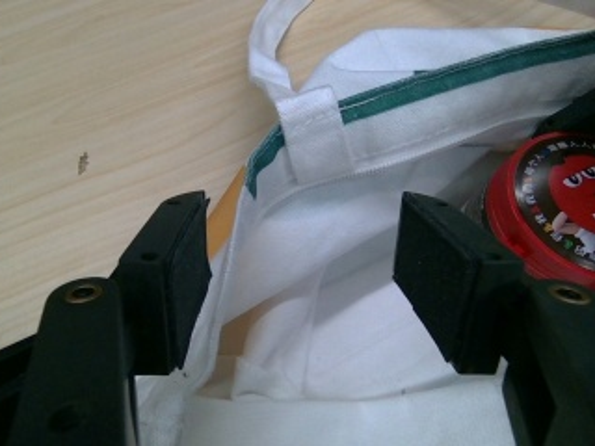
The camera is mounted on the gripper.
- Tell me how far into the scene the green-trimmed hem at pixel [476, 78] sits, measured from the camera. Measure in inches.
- 6.3 in
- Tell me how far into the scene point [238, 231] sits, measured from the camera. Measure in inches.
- 5.7 in
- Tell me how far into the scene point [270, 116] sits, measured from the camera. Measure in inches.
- 10.4 in
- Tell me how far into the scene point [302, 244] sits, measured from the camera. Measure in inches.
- 6.8 in
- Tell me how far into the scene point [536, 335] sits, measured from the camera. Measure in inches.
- 2.7 in
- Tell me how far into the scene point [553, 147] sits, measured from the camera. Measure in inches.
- 6.7 in
